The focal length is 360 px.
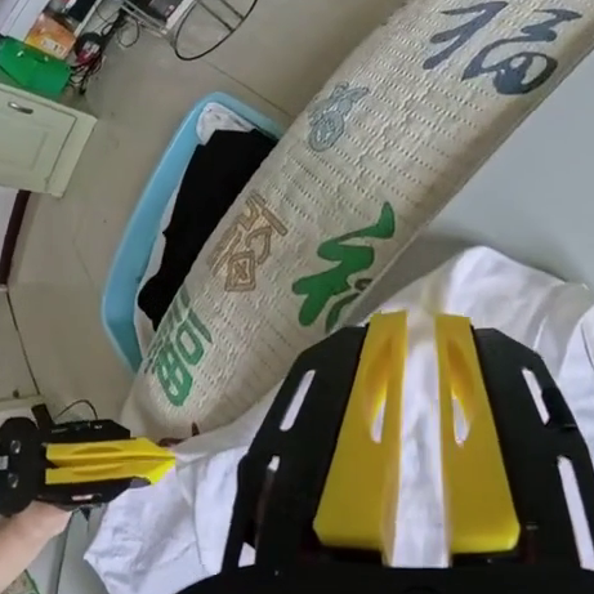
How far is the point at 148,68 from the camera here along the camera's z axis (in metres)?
1.28

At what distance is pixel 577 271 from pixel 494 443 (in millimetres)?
146

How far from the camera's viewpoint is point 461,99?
0.681 feet

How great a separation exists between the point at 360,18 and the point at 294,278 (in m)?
0.90

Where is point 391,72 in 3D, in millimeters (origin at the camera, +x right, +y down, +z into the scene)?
(59, -171, 244)

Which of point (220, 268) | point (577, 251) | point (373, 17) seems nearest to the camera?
point (577, 251)

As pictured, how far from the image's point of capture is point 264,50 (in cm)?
96.1

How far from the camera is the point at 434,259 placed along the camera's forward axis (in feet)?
0.65

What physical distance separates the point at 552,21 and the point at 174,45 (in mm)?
1436

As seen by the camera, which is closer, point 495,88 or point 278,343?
point 495,88

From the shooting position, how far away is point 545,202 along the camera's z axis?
0.537 ft

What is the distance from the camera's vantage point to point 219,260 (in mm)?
322

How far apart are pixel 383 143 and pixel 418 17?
122mm

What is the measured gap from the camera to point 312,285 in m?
0.26

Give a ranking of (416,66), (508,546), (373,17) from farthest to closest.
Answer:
(373,17)
(416,66)
(508,546)

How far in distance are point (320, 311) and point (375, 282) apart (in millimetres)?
50

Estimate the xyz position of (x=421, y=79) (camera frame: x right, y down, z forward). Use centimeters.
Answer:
(7.7, -15.9, 22.7)

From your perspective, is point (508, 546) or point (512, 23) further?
point (512, 23)

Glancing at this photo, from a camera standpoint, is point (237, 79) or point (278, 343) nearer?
point (278, 343)

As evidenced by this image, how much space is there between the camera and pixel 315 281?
0.855 ft

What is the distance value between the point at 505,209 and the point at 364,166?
0.11 metres

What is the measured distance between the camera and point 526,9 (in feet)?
0.60

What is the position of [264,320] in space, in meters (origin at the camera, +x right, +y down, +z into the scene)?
(-0.025, 0.017, 0.281)
